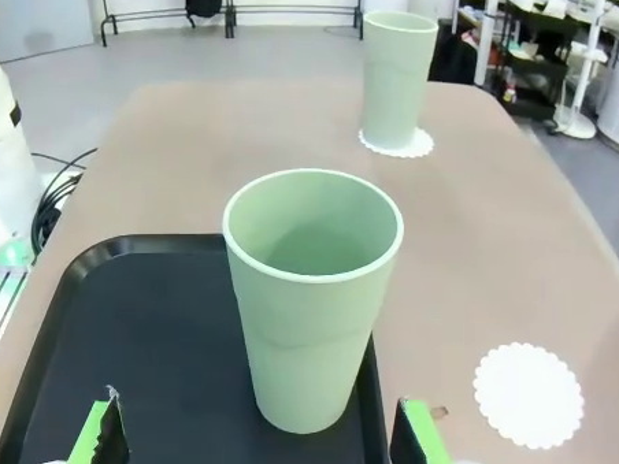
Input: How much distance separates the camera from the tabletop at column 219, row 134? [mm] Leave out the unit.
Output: 625
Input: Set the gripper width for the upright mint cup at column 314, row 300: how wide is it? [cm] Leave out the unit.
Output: 7.4
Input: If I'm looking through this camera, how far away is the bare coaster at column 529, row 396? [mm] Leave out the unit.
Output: 331
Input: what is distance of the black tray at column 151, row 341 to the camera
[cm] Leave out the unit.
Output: 38.6
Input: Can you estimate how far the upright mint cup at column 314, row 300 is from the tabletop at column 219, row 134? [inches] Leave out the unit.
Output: 18.1
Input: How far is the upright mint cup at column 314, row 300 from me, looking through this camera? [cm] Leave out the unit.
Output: 21.2
